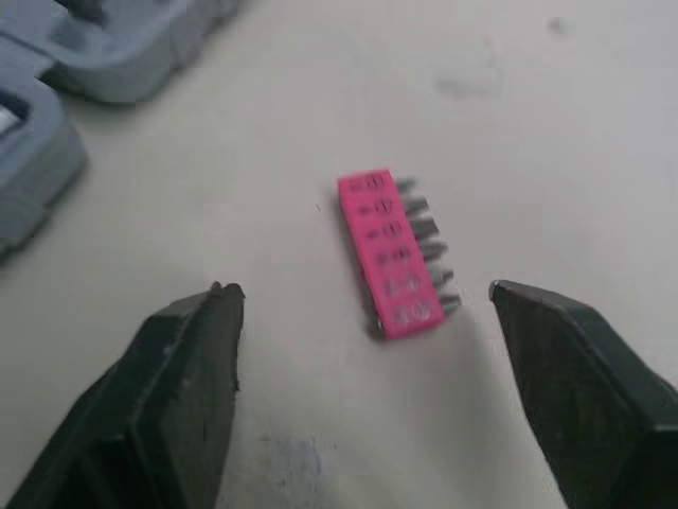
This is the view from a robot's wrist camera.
Looking through the camera, the spot at pixel (346, 392) is about 11.1 centimeters away.
From the viewpoint of this photo, the pink bit holder seen at (388, 256) is 11.5 centimeters away.
The segment joining the pink bit holder seen at (388, 256) and the spot at pixel (119, 90) has a length of 9.8 centimeters.
The spot at pixel (301, 492) has a depth from the camera of 9.9 centimeters.
Looking through the camera, the spot at pixel (30, 167) is about 10.8 centimeters away.
Comparing the spot at pixel (439, 457) with the spot at pixel (119, 90), the object at greater depth is the spot at pixel (119, 90).
A string stretched from the spot at pixel (353, 224) to the spot at pixel (439, 457) would measure 6.4 centimeters.
